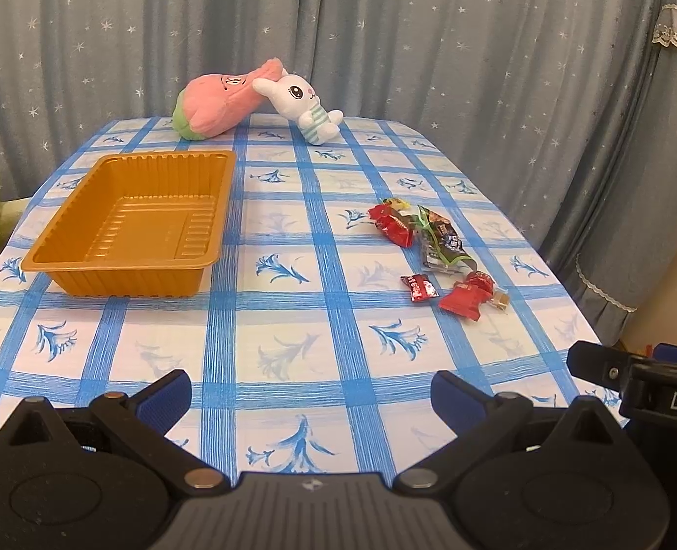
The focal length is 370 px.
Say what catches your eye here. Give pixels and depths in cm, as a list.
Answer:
- white rabbit plush (304,101): 64.9 cm
- pink plush (218,104): 61.6 cm
- small red candy (419,287): 40.5 cm
- longer red pack (465,296): 39.2 cm
- empty orange plastic tray (134,228): 43.4 cm
- dark pack (440,244): 45.4 cm

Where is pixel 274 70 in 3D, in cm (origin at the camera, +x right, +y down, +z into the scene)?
(-11.8, -40.2, 63.3)

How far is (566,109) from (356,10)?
0.792 meters

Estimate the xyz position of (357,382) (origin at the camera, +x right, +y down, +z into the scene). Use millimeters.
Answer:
(17, 95, 315)

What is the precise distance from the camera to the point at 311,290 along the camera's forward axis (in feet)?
1.302

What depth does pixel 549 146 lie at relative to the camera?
1.092 metres

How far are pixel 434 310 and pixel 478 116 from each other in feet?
2.904

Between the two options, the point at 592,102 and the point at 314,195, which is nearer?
the point at 314,195

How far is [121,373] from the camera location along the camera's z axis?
0.906ft

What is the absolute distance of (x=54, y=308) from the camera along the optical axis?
308mm

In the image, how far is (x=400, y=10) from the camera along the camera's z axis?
2.590ft

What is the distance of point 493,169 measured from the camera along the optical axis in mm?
1212

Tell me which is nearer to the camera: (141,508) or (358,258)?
(141,508)

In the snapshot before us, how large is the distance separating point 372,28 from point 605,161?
41.13 inches

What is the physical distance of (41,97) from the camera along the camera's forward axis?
0.663 m

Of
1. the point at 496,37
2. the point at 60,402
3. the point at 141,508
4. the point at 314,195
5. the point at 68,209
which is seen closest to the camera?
the point at 141,508

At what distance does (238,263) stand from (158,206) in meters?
0.182

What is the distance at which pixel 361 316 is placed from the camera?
1.239ft
